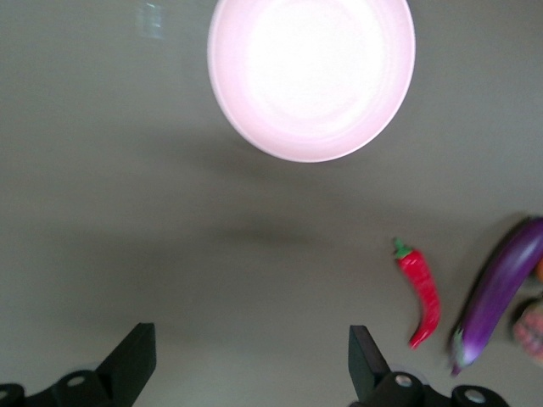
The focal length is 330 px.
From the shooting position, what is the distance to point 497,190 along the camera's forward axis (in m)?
0.393

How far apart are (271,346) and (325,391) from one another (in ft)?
0.380

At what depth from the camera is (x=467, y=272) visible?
0.427m

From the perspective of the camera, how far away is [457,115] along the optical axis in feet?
1.189

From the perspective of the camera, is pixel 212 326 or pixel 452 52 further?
pixel 212 326

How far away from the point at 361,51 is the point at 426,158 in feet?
0.462

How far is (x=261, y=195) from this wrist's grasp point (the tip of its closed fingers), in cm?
22.9

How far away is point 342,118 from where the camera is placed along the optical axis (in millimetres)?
353

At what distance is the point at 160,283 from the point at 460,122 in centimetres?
40.1

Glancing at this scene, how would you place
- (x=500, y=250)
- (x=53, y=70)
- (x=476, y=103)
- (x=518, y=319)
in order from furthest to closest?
(x=518, y=319) > (x=500, y=250) > (x=476, y=103) > (x=53, y=70)

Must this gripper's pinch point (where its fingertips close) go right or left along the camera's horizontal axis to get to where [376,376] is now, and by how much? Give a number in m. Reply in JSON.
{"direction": "right", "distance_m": 0.046}

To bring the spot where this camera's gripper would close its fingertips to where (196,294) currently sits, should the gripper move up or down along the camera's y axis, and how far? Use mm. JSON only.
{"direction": "down", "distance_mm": 49}

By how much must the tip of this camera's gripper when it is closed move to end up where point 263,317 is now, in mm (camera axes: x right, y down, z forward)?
(-4, 83, 269)

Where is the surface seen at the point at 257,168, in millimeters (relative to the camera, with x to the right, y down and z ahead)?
(-19, -44, 370)

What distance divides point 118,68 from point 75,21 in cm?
5.4

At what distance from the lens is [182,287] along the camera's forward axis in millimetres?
413

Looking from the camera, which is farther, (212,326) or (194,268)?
(212,326)

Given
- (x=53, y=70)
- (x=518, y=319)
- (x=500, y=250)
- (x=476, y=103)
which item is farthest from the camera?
(x=518, y=319)

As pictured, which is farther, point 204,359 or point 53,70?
point 204,359

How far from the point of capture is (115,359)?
117 mm

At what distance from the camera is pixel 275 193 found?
38.1cm

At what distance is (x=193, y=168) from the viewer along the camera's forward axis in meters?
0.367

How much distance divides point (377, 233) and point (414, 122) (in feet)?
0.445

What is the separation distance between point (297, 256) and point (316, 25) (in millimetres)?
255

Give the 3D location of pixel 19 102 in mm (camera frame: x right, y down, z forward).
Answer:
(-263, -108, 336)

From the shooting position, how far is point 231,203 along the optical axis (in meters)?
0.382

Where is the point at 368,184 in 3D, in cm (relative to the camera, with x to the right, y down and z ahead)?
(11.0, -2.7, 38.3)
